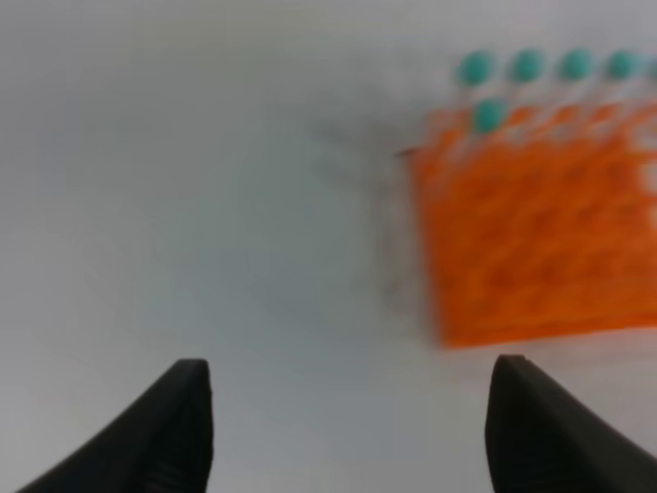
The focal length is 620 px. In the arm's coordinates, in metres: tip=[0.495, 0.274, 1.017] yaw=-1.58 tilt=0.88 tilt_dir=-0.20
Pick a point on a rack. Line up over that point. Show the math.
Rack: pixel (534, 236)
Spot straight below the gripper: below the image
Offset right in the image ≈ 0.212 m
Offset up in the image ≈ 0.190 m
Image right, in the arm's axes = (cos(yaw), sin(yaw)) = (cos(-1.58), sin(-1.58)) = (-0.009, -1.000)
Image up, in the arm's axes = (-sin(yaw), cos(yaw)) = (1.000, -0.009)
Move = offset right × image right + offset up × image up = 0.212 × (-0.009, -1.000) + 0.190 × (1.000, -0.009) = (0.188, -0.214) m
Goal = tip + move = (0.495, 0.274) + (0.188, -0.214) = (0.683, 0.060) m
Distance to move = √(0.188² + (-0.214)²) = 0.285 m
Lined up already (within 0.02 m)? 0.285 ≥ 0.02, so no
